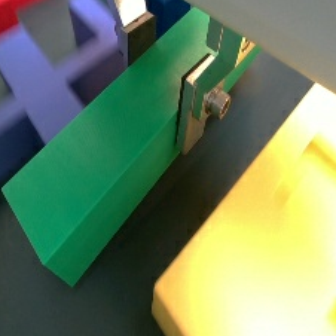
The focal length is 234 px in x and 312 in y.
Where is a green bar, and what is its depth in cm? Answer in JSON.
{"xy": [110, 165], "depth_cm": 10.8}
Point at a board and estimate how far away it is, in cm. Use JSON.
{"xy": [264, 250], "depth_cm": 9.2}
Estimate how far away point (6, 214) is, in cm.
15.5
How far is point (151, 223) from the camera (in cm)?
15.3
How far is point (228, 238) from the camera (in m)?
0.094
